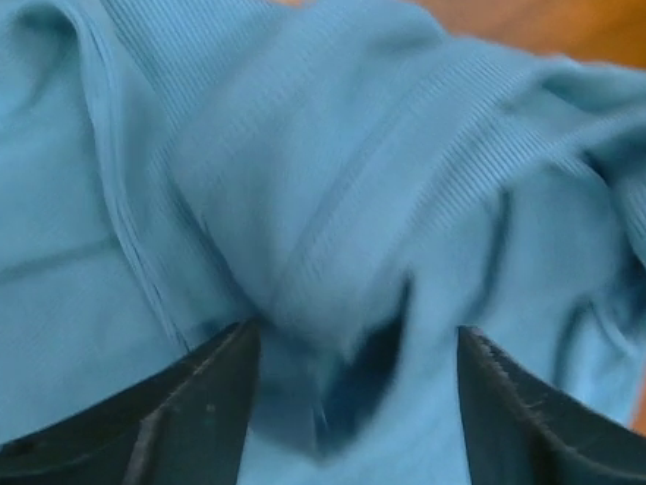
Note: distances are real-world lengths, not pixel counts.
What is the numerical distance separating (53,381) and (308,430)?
70 mm

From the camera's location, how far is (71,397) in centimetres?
16.1

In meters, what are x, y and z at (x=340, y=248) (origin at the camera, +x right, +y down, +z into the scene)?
(0.005, 0.002, 0.145)

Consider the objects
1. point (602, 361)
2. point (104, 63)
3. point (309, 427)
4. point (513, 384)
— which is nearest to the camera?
point (513, 384)

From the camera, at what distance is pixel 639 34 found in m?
0.207

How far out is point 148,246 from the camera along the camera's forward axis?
0.540 feet

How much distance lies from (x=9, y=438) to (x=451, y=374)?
135mm

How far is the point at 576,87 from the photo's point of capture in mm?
159

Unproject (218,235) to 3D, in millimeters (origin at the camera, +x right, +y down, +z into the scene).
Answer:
(-27, -2, 156)

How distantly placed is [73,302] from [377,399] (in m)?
0.089

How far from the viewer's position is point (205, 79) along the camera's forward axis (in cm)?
16.1

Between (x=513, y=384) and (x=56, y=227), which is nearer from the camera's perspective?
(x=513, y=384)

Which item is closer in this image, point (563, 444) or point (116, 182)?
point (563, 444)

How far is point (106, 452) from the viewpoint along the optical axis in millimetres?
75

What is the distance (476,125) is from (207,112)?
0.071 meters

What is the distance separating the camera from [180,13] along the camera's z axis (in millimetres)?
157

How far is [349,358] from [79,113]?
0.099 metres

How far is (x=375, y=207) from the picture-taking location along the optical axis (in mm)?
146

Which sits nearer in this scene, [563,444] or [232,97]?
[563,444]

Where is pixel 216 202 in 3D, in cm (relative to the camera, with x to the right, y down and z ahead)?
(-2.8, -1.0, 15.4)

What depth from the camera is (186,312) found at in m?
0.169

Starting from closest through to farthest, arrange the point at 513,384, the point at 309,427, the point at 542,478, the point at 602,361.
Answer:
the point at 542,478, the point at 513,384, the point at 309,427, the point at 602,361

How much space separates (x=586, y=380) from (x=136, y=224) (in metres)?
0.174
